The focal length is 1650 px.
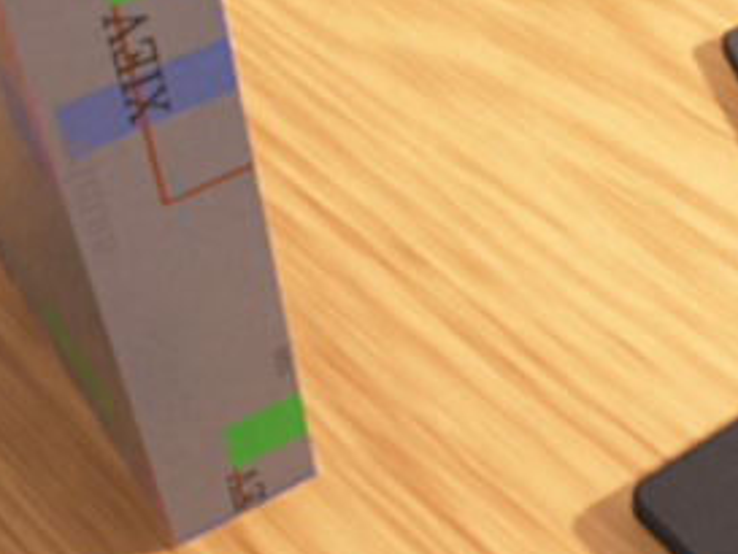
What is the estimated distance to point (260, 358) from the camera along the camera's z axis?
537 millimetres

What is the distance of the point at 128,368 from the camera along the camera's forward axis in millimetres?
509

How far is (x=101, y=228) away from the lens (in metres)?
0.47

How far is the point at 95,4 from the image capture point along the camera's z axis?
1.389 ft

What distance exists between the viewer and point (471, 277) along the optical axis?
2.144 ft
